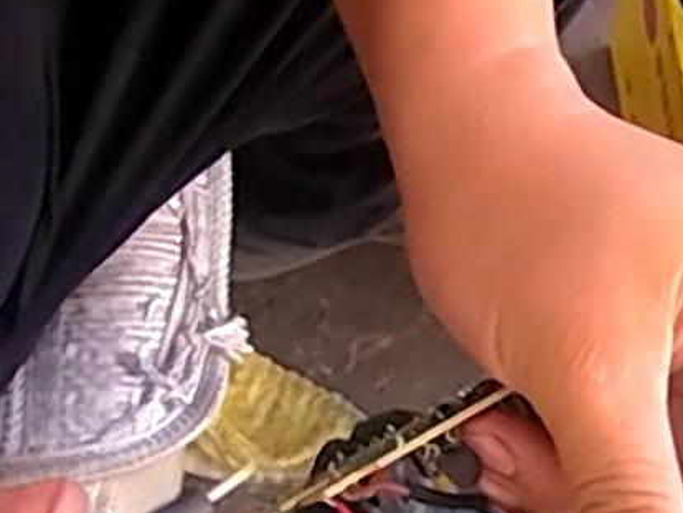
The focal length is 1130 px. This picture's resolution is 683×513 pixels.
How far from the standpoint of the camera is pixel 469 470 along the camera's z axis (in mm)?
244

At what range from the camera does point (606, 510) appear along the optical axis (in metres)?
0.216

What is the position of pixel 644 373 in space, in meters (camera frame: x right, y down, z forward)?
(0.061, 0.023, 0.221)

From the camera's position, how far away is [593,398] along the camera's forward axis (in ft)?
0.714

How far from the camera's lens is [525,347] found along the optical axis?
226 mm

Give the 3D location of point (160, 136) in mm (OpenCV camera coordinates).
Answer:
(-67, -44, 442)

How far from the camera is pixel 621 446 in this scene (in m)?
0.216

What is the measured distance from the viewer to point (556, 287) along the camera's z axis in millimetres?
221

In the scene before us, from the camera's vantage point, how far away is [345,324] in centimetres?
79.2

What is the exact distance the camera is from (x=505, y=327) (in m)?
0.229

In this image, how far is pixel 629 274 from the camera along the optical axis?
0.221 m

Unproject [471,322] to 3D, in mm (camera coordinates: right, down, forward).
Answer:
(28, 14, 238)
